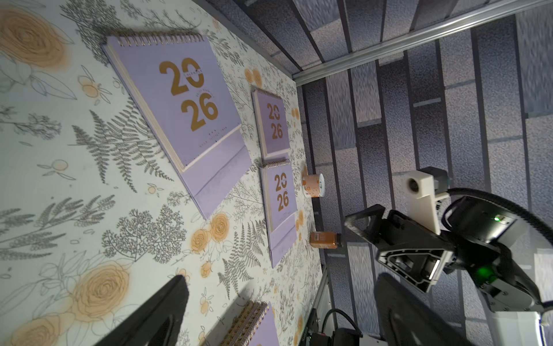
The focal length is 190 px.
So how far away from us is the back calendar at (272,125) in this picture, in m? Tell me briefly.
From the lens, the back calendar at (272,125) is about 0.470 meters away.
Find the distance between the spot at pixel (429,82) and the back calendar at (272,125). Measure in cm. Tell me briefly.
distance from the spot at pixel (429,82) to the back calendar at (272,125) is roughly 53.7 centimeters
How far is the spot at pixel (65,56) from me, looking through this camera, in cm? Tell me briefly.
Relative to the camera, the spot at pixel (65,56) sits at a depth of 16.2 centimeters.
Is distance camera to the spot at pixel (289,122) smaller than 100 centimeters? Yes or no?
yes
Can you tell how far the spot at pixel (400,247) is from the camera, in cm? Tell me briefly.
In camera coordinates, the spot at pixel (400,247) has a depth of 24.5 centimeters.
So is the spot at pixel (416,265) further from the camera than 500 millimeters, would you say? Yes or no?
no
